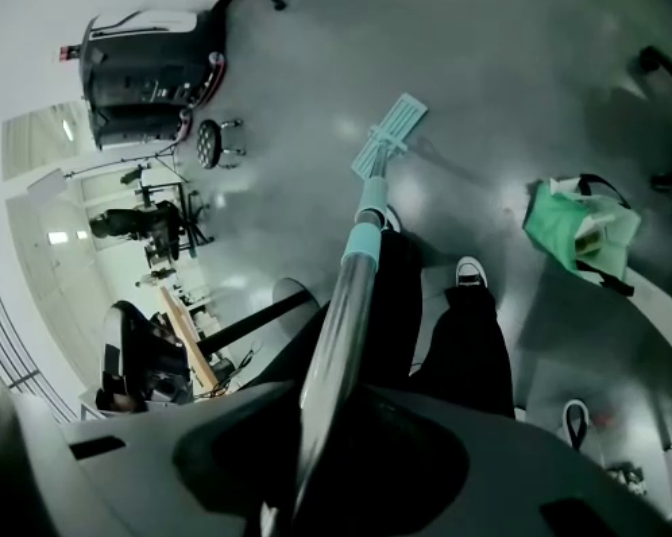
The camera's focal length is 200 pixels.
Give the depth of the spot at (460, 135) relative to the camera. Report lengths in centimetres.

~55.6cm.

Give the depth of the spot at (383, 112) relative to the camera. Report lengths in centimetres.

~67.7cm.

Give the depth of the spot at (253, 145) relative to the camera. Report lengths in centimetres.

~116.4cm.

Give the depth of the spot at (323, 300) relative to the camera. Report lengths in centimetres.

~121.6cm.

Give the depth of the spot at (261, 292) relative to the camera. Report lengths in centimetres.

~168.7cm.

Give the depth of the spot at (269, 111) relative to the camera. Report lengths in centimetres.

~99.4cm.

